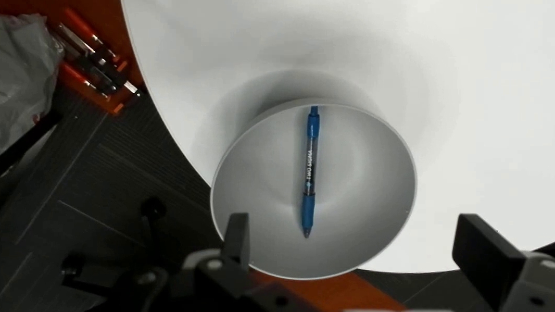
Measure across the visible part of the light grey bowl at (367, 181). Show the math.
Actual span ≈ 16.2 cm
Opposite edges: (248, 130), (380, 251)
Apparent span = √((380 − 248)² + (251 − 130)²) = 179 px
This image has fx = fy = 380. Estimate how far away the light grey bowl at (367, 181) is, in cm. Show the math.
Depth = focal length × actual span / apparent span = 380 × 16.2 / 179 = 34.4 cm
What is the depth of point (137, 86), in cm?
100.6
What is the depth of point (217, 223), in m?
0.306
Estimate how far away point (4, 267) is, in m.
1.285
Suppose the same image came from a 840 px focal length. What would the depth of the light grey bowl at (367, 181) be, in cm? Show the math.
Depth = focal length × actual span / apparent span = 840 × 16.2 / 179 = 76.0 cm
